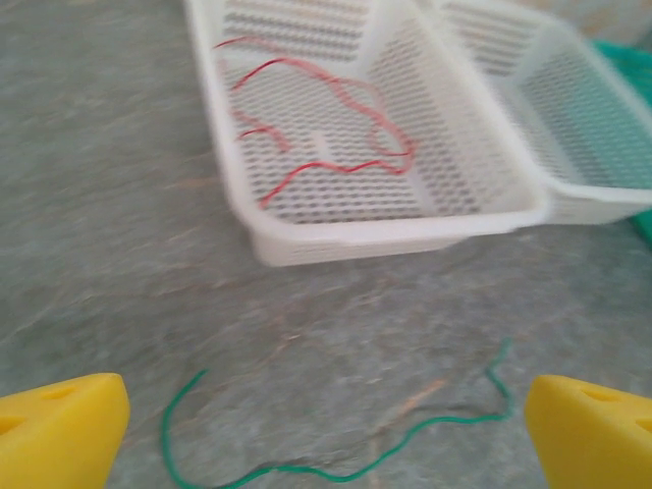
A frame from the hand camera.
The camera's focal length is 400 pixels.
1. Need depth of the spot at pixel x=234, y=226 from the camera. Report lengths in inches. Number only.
13.6
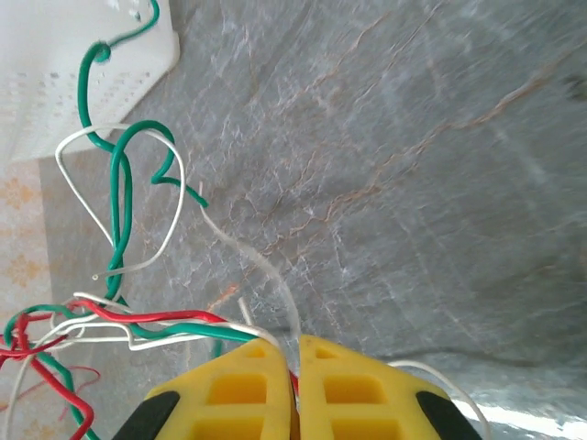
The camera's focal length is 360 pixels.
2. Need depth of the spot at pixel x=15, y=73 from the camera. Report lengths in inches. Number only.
8.1
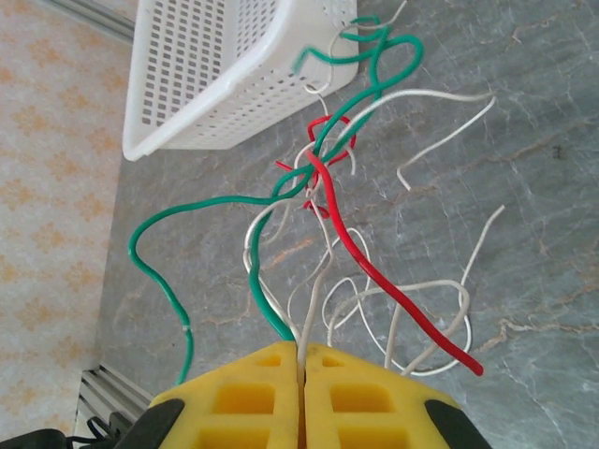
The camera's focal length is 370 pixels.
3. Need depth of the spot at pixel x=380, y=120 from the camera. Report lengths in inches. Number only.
10.5
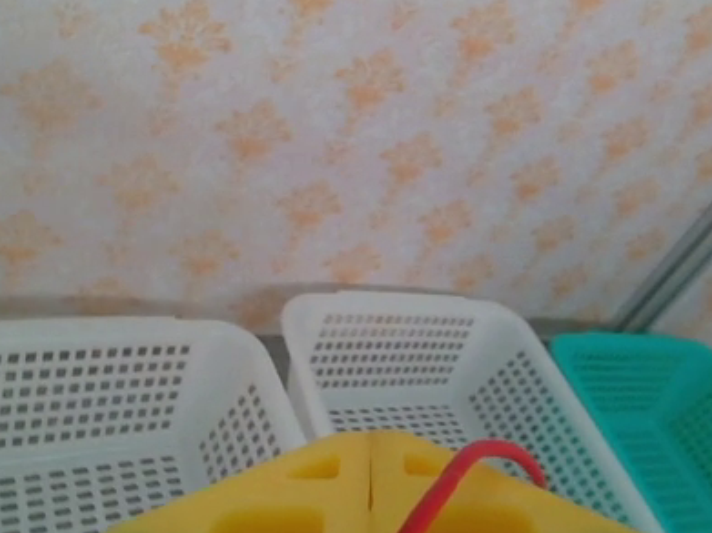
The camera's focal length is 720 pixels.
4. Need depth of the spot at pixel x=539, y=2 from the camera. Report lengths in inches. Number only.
20.7
